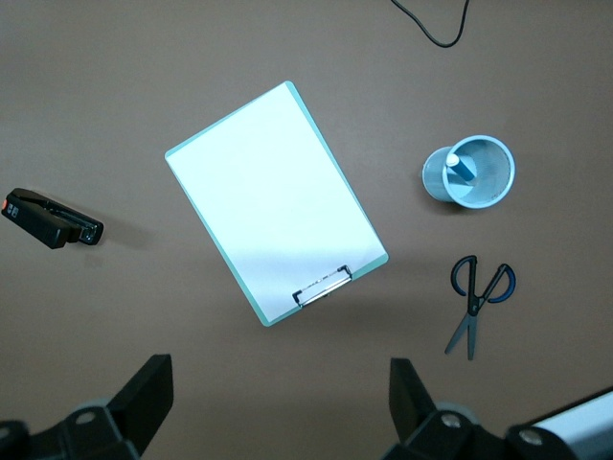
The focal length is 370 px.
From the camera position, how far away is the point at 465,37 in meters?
0.533

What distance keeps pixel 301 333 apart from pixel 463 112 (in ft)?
1.356

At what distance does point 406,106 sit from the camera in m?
0.545

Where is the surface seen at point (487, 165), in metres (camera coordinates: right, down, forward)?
(0.243, -0.091, 0.503)

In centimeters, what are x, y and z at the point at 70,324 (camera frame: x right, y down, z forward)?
(-38.3, 14.9, 58.9)

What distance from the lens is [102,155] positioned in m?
0.563

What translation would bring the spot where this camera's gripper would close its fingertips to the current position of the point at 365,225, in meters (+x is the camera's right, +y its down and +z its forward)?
(0.096, -0.069, 0.396)

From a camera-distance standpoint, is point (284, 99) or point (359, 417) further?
point (359, 417)

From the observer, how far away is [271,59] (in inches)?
21.42

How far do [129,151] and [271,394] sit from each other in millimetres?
438

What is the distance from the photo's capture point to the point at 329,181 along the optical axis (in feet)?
1.823

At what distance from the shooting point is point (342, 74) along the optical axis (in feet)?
1.782

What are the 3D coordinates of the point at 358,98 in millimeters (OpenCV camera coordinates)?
(74, -197, 546)

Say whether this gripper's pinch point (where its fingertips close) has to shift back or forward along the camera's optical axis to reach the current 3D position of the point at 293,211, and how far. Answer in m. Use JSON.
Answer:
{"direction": "forward", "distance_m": 0.397}

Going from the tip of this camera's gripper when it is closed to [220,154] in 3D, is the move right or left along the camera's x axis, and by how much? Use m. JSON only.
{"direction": "left", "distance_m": 0.121}

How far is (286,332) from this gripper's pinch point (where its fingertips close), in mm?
428

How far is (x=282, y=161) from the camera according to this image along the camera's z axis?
555mm

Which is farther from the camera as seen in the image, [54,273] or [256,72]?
[54,273]

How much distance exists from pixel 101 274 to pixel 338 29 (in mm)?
521

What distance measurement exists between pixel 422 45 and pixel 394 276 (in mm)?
343

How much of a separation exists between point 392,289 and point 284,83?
0.349 metres

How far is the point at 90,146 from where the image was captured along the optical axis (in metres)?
0.562

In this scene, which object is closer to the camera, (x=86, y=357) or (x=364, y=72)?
(x=364, y=72)

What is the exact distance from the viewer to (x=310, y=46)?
1.775ft

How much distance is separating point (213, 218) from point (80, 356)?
1.034 feet
